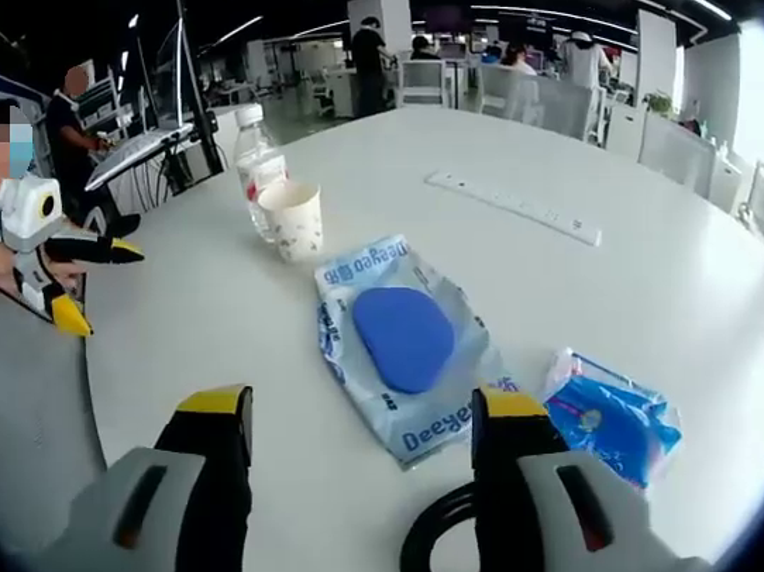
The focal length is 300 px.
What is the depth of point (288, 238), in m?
0.309
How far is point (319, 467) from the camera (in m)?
0.167
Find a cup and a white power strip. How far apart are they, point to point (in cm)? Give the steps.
Cup: at (296, 224), depth ≈ 29.7 cm
White power strip: at (573, 227), depth ≈ 34.1 cm
Offset in the image plane ≈ 36.7 cm
Depth offset = 34.1 − 29.7 = 4.4 cm
Distance = √(offset in the image plane² + depth offset²) = √(36.7² + 4.4²) = 37.0 cm
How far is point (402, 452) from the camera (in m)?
0.160
